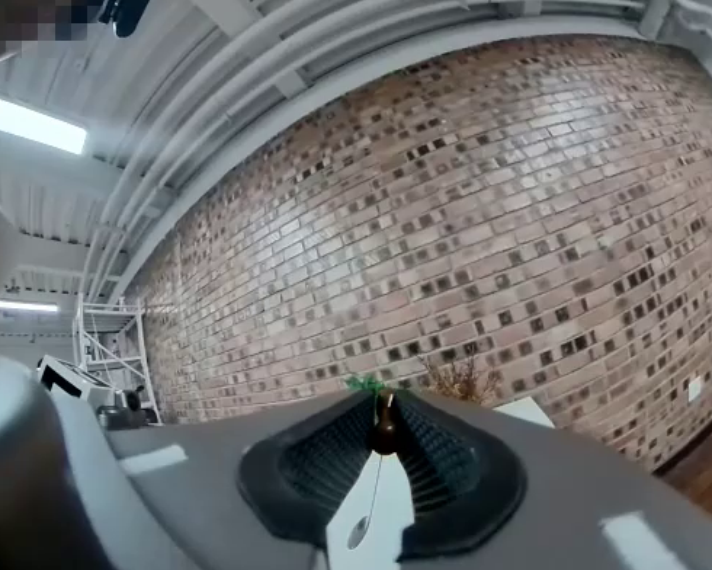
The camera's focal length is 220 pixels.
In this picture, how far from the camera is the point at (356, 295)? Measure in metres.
About 0.835 metres.

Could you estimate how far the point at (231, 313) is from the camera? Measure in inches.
About 44.1 inches.

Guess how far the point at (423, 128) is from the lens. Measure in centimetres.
About 79.0 centimetres.

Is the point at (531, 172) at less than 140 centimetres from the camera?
Yes.

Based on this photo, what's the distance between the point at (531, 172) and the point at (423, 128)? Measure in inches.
About 18.7 inches.

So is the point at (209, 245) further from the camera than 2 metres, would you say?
No.

